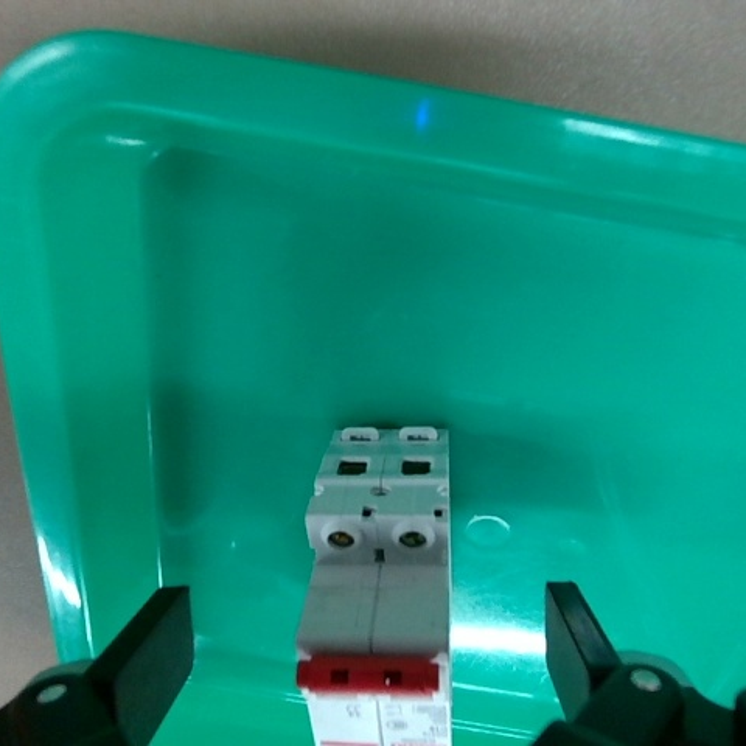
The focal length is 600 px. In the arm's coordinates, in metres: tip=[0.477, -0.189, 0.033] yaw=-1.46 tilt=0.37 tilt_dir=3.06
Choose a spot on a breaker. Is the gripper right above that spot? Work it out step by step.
Breaker: pixel (378, 608)
Spot straight below the gripper: (368, 594)
Error right in the image ~ 0.005 m
Error up in the image ~ 0.017 m (as if seen from straight overhead; perspective puts the point's pixel below the landing spot)
Image right, in the arm's axes = (cos(yaw), sin(yaw)) = (cos(-1.46), sin(-1.46)) = (0.111, -0.994)
Image up, in the arm's axes = (-sin(yaw), cos(yaw)) = (0.994, 0.111)
Move = error right * image right + error up * image up = 0.005 * (0.111, -0.994) + 0.017 * (0.994, 0.111) = (0.017, -0.003) m
Target = tip + move = (0.477, -0.189) + (0.017, -0.003) = (0.494, -0.192) m
Length of the move = sqrt(0.017**2 + (-0.003)**2) = 0.017 m
Lined up (within 0.02 m)? 0.017 < 0.02, so yes
